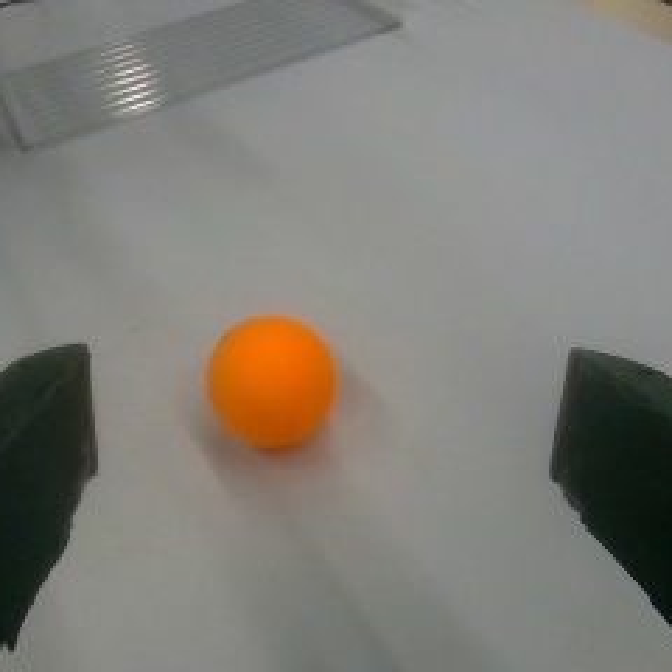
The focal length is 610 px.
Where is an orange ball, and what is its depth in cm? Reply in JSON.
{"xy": [270, 371], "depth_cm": 17.6}
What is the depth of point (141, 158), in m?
0.310
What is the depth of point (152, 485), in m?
0.195
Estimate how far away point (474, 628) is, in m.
0.165
